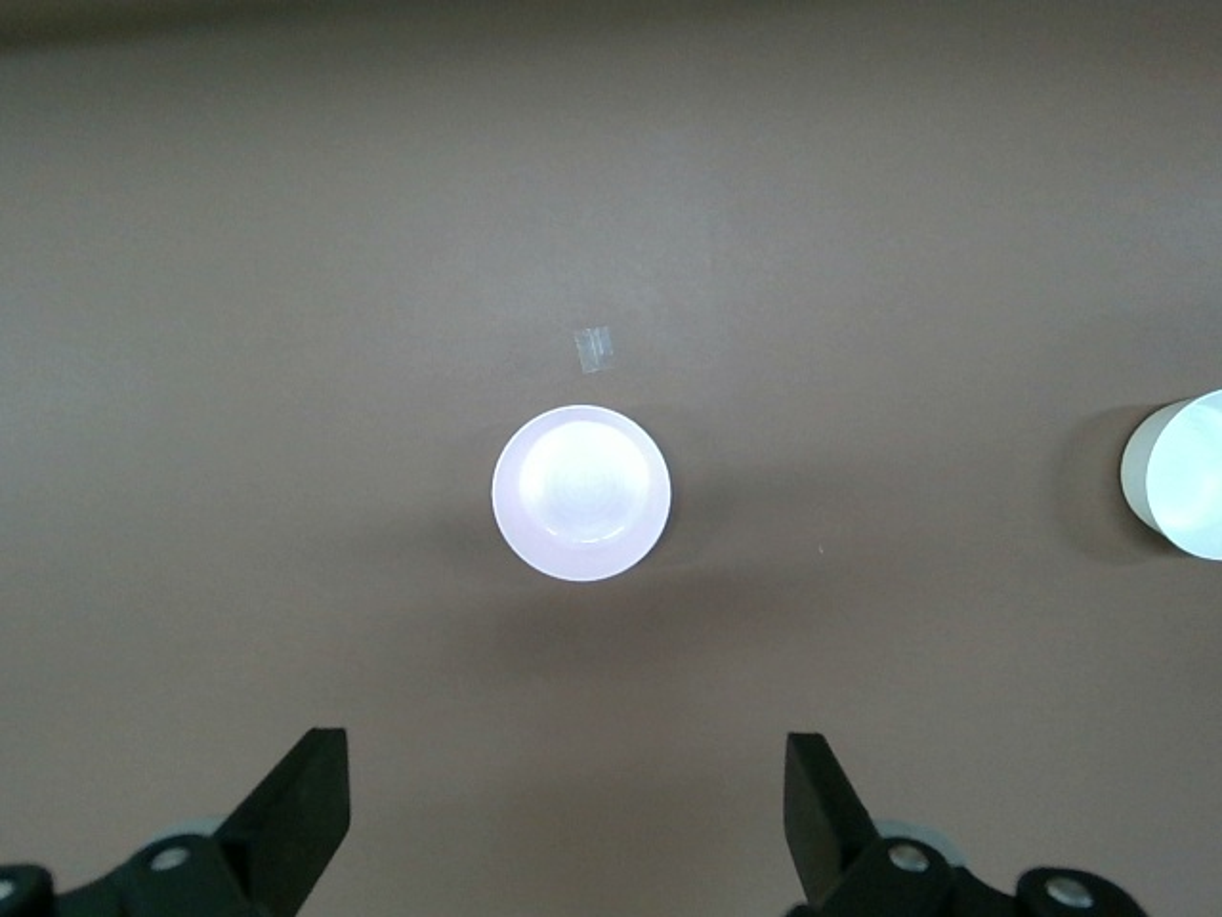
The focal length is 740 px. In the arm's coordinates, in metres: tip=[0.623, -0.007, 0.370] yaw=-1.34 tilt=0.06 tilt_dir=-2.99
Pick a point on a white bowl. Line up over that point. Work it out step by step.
White bowl: at (579, 478)
Spot straight below the gripper: (605, 478)
Gap right in the picture ≈ -0.018 m
Gap up in the picture ≈ 0.000 m
Picture right, in the arm's axes = (cos(yaw), sin(yaw)) = (cos(-1.34), sin(-1.34)) = (0.229, -0.973)
Picture up, in the arm's axes = (-sin(yaw), cos(yaw)) = (0.973, 0.229)
Move = gap right · picture right + gap up · picture up = -0.018 · (0.229, -0.973) + 0.000 · (0.973, 0.229) = (-0.004, 0.018) m
Target = tip + move = (0.623, -0.007) + (-0.004, 0.018) = (0.619, 0.011) m
Distance to move = √((-0.004)² + 0.018²) = 0.018 m
Lined up before moving (within 0.02 m)? 0.018 < 0.02, so yes
